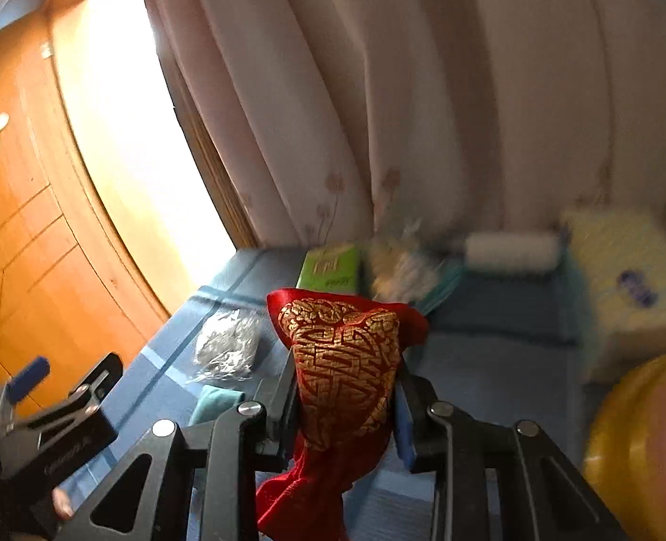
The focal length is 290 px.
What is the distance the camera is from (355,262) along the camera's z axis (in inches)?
9.72

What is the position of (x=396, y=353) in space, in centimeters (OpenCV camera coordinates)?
(2.2, 2.9, 9.8)

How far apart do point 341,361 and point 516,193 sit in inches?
7.94

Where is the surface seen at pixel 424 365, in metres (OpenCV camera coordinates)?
(0.057, 0.059, 0.168)

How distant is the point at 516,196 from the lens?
0.199 m

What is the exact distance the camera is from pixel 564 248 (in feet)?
0.550

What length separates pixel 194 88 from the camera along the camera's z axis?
0.219m

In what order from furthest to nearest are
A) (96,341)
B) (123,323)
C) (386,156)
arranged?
(123,323), (96,341), (386,156)

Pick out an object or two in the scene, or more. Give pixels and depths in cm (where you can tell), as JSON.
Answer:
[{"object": "teal cloth", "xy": [213, 403]}, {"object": "crinkled clear plastic bag", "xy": [229, 344]}, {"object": "blue checked cover", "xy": [481, 368], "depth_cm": 15.1}, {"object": "white roll", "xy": [510, 249], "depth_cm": 19.6}, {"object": "yellow round tin", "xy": [656, 449]}, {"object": "yellow-white tissue pack", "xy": [634, 288]}]

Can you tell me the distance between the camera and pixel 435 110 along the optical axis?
0.182 meters

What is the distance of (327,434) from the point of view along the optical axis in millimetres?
84

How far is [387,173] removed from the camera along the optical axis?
0.228 metres

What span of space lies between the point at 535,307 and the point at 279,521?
20.0cm

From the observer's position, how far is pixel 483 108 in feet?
0.555

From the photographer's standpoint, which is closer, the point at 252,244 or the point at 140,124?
the point at 252,244

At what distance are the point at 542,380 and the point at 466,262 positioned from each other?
112 mm

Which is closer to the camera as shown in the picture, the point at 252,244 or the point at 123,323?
the point at 252,244

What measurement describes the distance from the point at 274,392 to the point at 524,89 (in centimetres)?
22.8
